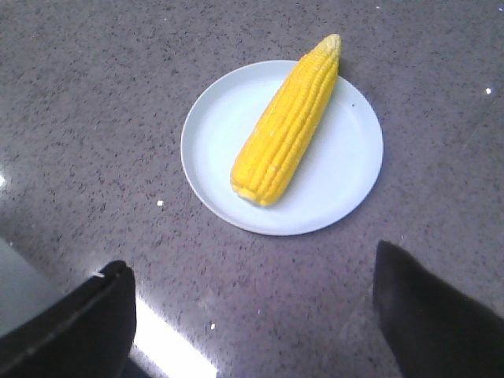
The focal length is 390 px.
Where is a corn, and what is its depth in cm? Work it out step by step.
Pixel: (266, 161)
Edges: (268, 105), (315, 128)
Size in the image = sqrt((315 - 268)^2 + (128 - 105)^2) = 52 px
Actual size ≈ 4.6 cm
Depth = focal length * actual size / size in the image = 390 * 4.6 / 52 = 34.5 cm
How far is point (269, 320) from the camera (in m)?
0.314
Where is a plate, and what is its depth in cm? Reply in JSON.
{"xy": [339, 169], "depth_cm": 36.1}
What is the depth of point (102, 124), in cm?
39.8
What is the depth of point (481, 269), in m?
0.323
